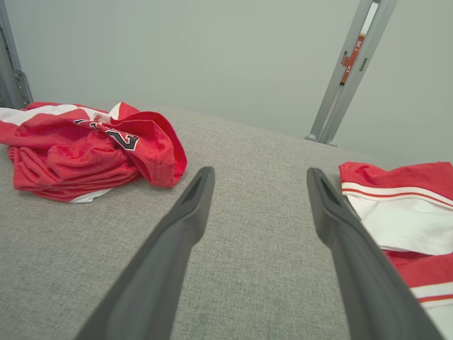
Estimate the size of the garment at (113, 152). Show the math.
True size ~ 18.1 cm
Edge pixels: (7, 152), (184, 152)
Size in pixels = 184 - 7 = 177 px
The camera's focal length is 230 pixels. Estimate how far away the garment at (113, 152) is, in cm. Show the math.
Distance from the camera = focal length * true size / size in pixels = 230 * 18.1 / 177 = 23.5 cm
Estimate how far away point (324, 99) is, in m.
0.695
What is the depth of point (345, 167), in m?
0.307
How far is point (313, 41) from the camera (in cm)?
61.3
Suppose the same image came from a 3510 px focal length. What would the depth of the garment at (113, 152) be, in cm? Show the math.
Distance from the camera = focal length * true size / size in pixels = 3510 * 18.1 / 177 = 358.9 cm
